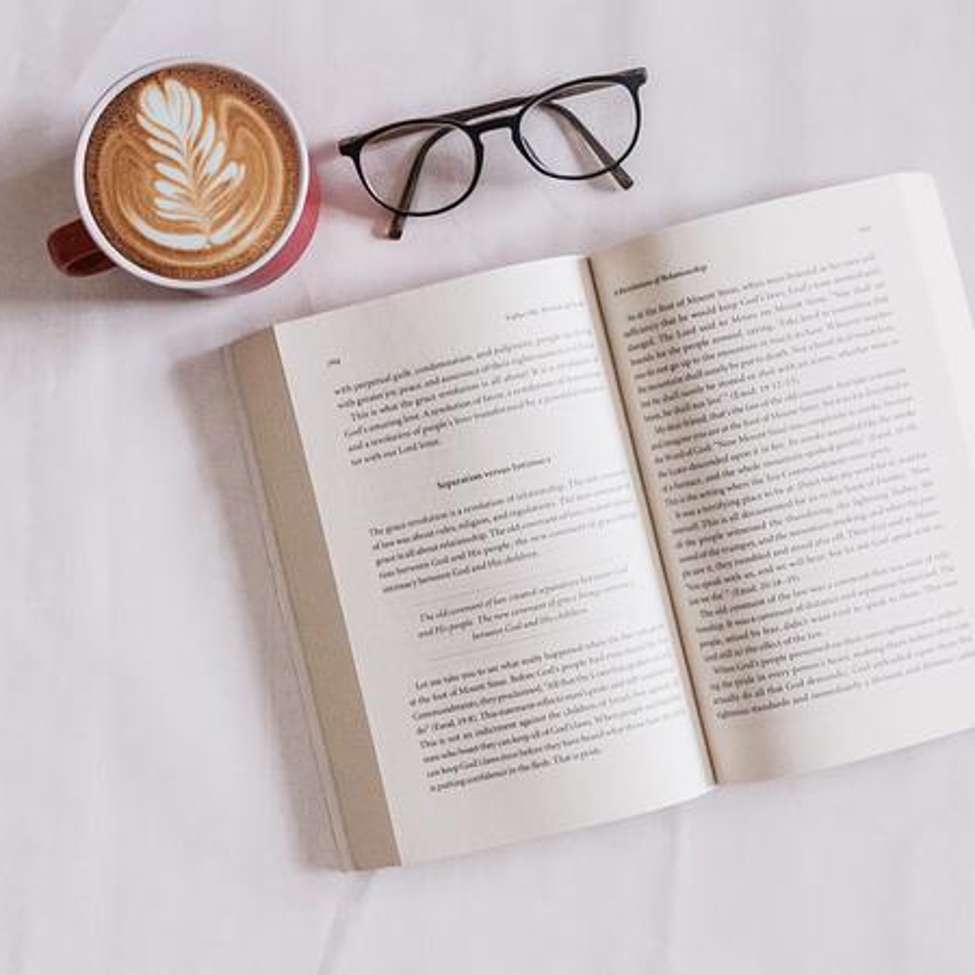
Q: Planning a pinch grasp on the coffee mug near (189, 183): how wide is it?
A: About 8.8 cm.
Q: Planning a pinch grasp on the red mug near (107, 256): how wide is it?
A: About 8.7 cm.
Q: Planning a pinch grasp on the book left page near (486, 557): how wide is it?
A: About 14.2 cm.
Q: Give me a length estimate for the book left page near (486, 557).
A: About 21.6 cm.
